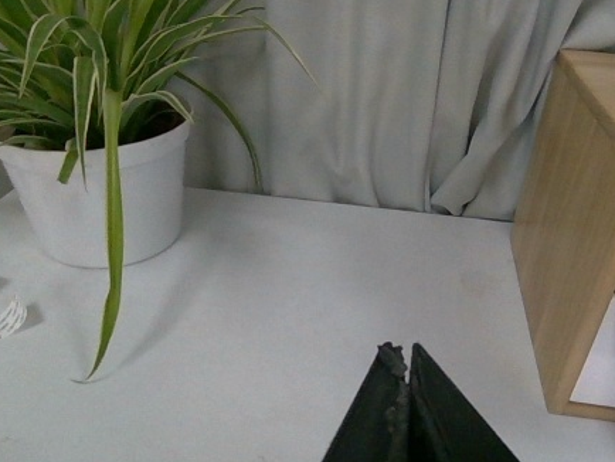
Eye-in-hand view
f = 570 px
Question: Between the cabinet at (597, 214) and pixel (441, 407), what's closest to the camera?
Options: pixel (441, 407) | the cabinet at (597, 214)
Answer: pixel (441, 407)

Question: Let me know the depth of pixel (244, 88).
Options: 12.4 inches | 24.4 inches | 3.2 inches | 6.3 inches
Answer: 24.4 inches

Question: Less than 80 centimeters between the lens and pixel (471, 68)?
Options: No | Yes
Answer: Yes

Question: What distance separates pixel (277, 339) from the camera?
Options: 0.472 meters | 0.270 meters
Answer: 0.472 meters

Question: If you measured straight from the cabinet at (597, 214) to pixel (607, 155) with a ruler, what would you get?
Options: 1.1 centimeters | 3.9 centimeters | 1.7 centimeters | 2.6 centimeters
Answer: 3.9 centimeters

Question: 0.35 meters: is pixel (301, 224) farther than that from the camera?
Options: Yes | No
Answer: Yes

